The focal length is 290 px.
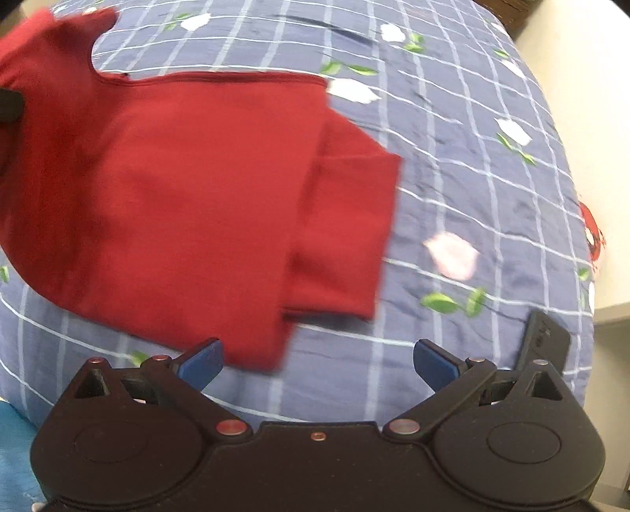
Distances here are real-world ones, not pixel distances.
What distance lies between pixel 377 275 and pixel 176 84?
29.0cm

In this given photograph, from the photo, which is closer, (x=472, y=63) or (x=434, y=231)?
(x=434, y=231)

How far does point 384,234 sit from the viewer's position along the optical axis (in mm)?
220

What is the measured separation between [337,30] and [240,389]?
1.497 feet

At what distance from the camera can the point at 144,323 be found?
18.8cm

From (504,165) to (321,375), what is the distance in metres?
0.311

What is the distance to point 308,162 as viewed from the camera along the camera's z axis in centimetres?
21.8

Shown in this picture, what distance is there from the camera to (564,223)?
28.1 centimetres

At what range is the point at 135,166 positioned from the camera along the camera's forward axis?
211mm

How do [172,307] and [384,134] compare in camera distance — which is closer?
[172,307]

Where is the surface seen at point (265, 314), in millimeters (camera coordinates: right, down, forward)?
(-34, 28, 191)

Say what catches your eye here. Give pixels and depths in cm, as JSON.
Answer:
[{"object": "red garment", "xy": [177, 205], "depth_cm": 20.6}]

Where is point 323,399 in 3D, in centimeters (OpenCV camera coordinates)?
(0.4, 9.5, 20.6)

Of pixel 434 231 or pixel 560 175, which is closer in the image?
pixel 434 231

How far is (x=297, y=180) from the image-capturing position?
0.702ft

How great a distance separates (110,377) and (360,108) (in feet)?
1.014

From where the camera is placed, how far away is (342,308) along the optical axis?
0.194 metres

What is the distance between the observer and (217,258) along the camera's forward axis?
0.651ft
